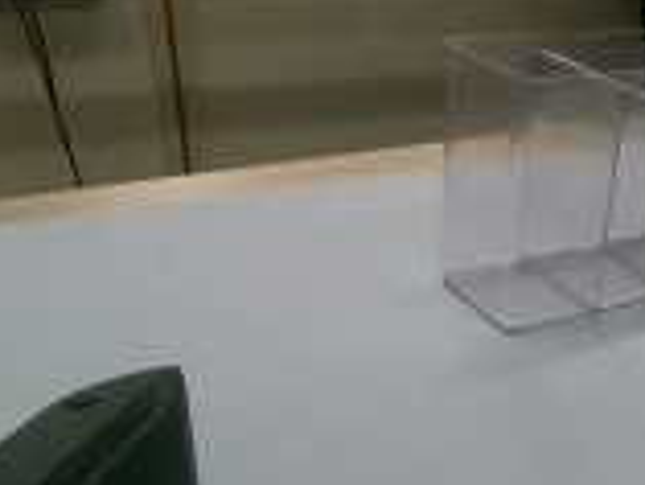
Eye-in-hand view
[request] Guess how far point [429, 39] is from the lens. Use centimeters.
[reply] 173.9
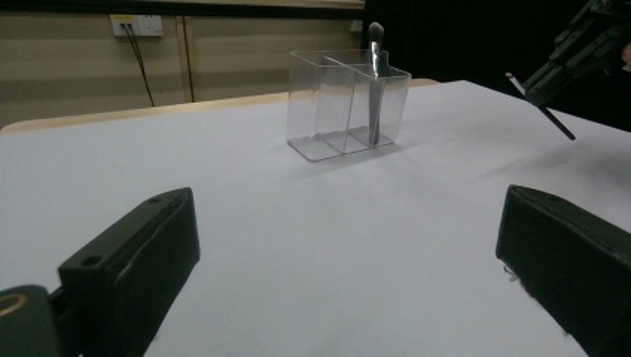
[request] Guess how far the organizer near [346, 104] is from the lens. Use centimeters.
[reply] 32.4
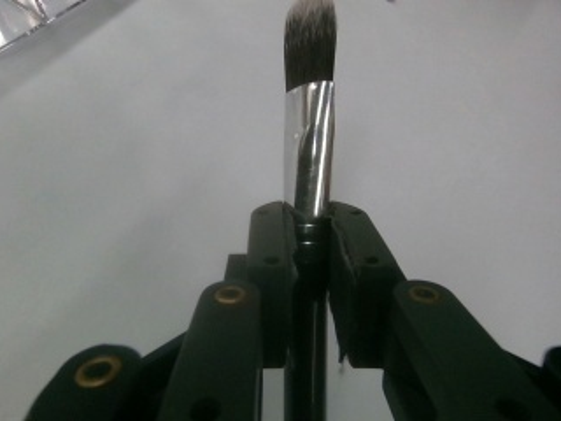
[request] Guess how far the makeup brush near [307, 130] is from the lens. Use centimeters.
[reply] 8.3
